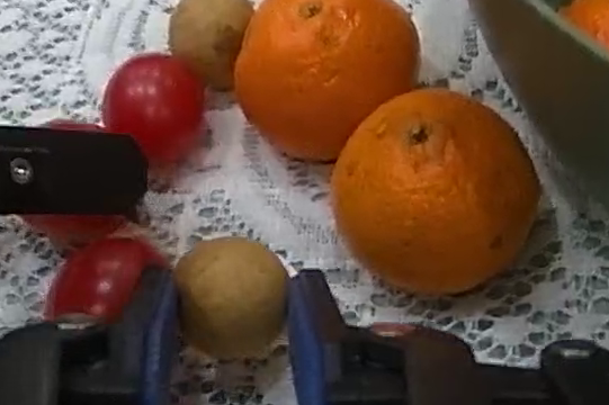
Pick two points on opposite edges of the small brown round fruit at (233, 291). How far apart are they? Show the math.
Real span: about 2.2 cm
Edge pixels: (224, 236), (245, 360)
Span in the image = sqrt((245 - 224)^2 + (360 - 236)^2) = 126 px
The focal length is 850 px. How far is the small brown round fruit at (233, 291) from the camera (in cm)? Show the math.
Depth = focal length * real span / span in the image = 850 * 2.2 / 126 = 14.8 cm
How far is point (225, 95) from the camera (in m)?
0.236
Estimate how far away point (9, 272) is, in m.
0.216
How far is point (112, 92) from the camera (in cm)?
22.0
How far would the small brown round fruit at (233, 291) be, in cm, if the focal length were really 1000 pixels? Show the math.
Depth = focal length * real span / span in the image = 1000 * 2.2 / 126 = 17.5 cm
